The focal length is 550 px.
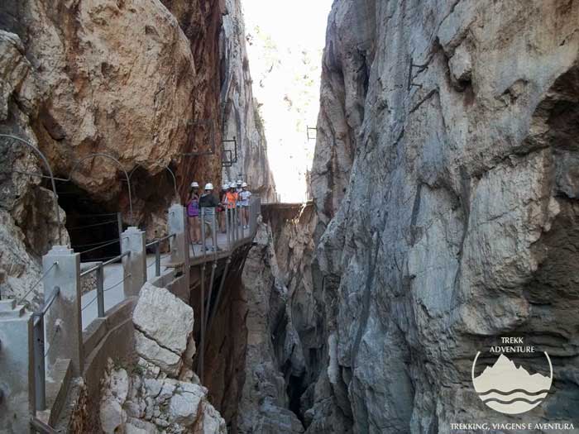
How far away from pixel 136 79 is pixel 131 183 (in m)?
2.32

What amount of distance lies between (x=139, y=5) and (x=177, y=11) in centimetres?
315

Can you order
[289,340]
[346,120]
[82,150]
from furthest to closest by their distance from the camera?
[289,340]
[346,120]
[82,150]

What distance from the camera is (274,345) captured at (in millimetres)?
27141

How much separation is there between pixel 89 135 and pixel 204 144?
6738mm

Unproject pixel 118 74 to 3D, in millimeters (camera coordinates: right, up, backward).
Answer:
(-3310, 2757, -10617)

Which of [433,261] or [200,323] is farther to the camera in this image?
[200,323]

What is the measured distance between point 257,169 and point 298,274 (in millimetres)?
7866

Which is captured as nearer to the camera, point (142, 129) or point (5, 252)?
point (5, 252)

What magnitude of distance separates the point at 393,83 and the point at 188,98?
5.12 metres

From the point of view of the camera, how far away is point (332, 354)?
46.0ft

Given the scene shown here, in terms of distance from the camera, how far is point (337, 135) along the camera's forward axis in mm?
18922

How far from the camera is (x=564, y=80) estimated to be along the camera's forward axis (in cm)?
523

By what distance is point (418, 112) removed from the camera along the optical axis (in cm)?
817

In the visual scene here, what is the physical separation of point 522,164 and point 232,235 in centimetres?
847

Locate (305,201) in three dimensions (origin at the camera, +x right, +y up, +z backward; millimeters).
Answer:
(1271, 1239, -43188)

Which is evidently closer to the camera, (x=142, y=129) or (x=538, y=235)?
(x=538, y=235)

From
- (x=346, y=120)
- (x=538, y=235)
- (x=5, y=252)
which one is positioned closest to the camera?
(x=538, y=235)

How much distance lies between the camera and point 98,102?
10.3 meters

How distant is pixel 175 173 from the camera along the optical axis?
13.3 meters

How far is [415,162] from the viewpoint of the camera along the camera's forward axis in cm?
823

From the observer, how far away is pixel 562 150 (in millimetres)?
5605

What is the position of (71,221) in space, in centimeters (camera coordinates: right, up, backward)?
(-475, -9, -1194)
